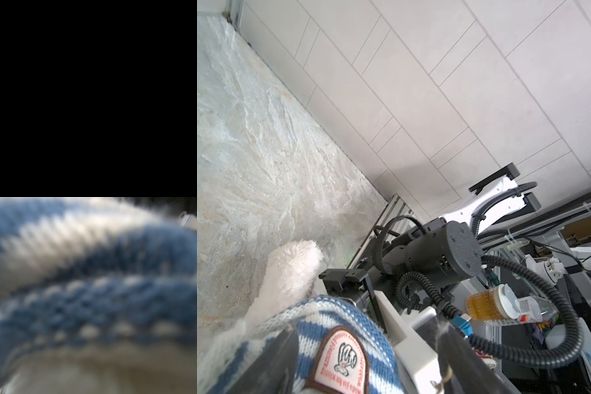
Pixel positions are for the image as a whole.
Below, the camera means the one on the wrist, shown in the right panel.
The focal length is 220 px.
Compared with the jaws, the fluffy limb at pixel [294, 269] is off to the left.
To be in line with the shirt at pixel [335, 313], the fingertips should slide 17 millimetres to the left.
Measured along the approach axis, the fingertips are short of the fluffy limb at pixel [294, 269] by 110 millimetres.
Along the gripper's pointing direction, the shirt at pixel [335, 313] lies ahead of the fingertips by 31 millimetres.
